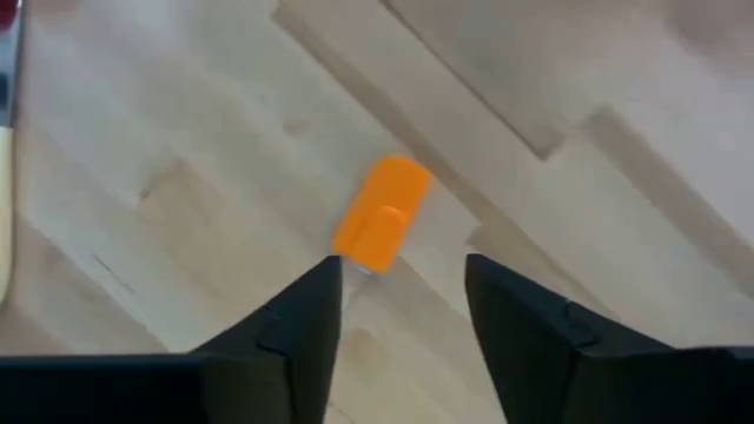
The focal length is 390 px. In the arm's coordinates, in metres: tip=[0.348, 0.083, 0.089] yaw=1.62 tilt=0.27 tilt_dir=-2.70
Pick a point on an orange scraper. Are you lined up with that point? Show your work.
Orange scraper: at (381, 216)
Spot straight below the gripper: (414, 223)
Error right in the picture ~ -0.017 m
Error up in the picture ~ 0.004 m
Picture right, in the arm's axes = (cos(yaw), sin(yaw)) = (cos(1.62), sin(1.62)) = (-0.049, 0.999)
Picture up, in the arm's axes = (-sin(yaw), cos(yaw)) = (-0.999, -0.049)
Move = error right * picture right + error up * picture up = -0.017 * (-0.049, 0.999) + 0.004 * (-0.999, -0.049) = (-0.003, -0.017) m
New position = tip + move = (0.348, 0.083) + (-0.003, -0.017) = (0.345, 0.066) m
Distance to move = sqrt((-0.003)**2 + (-0.017)**2) = 0.017 m
Lined up (within 0.02 m)? 0.017 < 0.02, so yes
